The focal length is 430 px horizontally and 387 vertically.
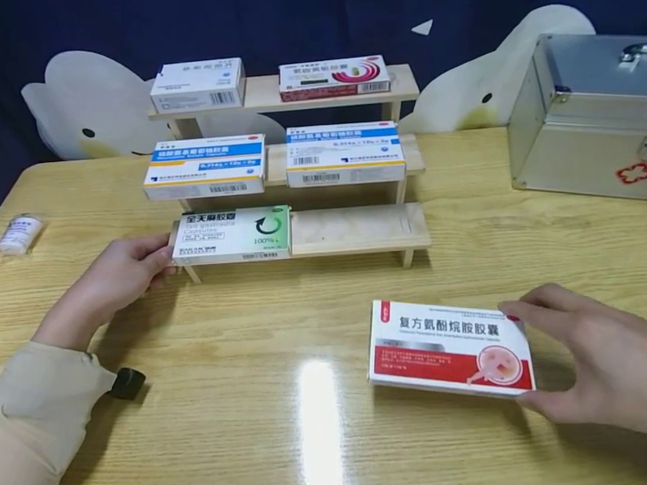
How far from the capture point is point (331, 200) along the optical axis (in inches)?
22.90

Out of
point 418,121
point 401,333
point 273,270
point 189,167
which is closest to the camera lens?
point 401,333

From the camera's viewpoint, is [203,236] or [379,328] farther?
[203,236]

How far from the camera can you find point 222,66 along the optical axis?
1.478 feet

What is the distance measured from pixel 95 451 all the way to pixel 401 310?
316 millimetres

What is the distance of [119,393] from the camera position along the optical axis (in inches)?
16.42

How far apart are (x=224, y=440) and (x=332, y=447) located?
9.9 cm

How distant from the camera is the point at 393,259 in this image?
514mm

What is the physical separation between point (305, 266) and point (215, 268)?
0.110 meters

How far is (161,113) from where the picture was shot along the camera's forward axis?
447 mm

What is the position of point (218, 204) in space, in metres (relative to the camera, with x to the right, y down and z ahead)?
(-0.150, -0.061, 0.600)

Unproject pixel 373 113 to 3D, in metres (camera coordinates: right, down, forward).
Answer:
(0.073, -0.210, 0.613)

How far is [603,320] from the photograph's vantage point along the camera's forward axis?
0.299m

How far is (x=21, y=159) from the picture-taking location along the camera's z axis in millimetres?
648

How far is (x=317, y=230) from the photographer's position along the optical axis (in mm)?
481

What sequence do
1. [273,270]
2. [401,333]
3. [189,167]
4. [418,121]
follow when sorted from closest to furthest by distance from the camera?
[401,333]
[189,167]
[273,270]
[418,121]

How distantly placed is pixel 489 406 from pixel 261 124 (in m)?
0.502

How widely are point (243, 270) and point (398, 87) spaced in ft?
0.961

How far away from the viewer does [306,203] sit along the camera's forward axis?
583 millimetres

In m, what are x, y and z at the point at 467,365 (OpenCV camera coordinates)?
(0.116, 0.110, 0.354)

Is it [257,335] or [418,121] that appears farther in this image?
[418,121]

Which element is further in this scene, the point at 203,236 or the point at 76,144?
the point at 76,144

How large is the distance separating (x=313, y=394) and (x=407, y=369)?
11.3 cm
